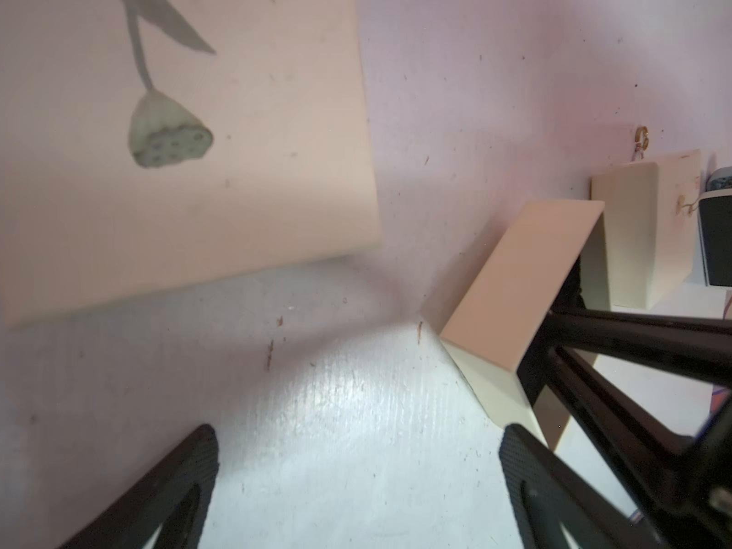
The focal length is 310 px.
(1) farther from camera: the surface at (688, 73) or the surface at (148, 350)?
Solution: The surface at (688, 73)
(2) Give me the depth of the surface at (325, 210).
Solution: Around 0.087 m
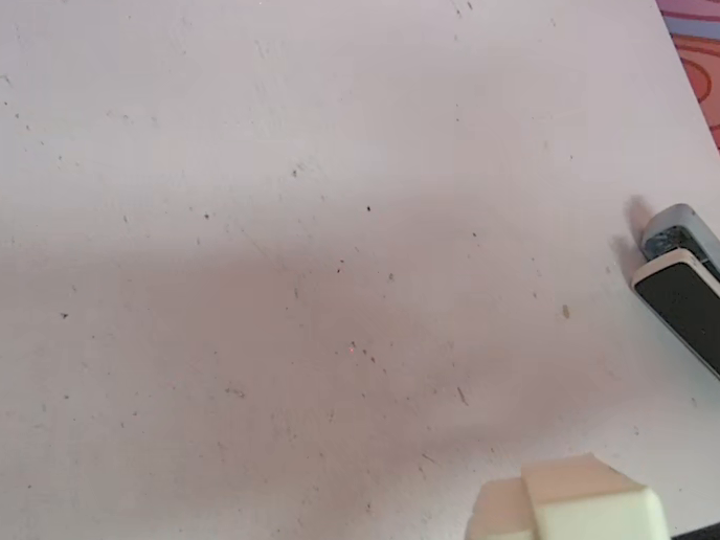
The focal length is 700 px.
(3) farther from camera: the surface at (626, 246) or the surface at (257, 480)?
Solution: The surface at (626, 246)
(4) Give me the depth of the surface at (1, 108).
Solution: Around 0.235 m
